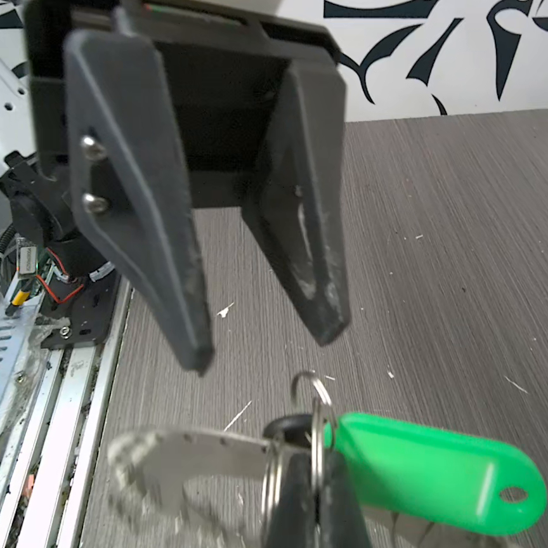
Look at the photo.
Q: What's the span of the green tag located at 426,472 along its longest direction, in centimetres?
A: About 4.4 centimetres, I think.
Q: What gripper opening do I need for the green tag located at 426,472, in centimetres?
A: Just about 1.9 centimetres.
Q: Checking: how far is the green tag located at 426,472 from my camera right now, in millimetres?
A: 90 millimetres.
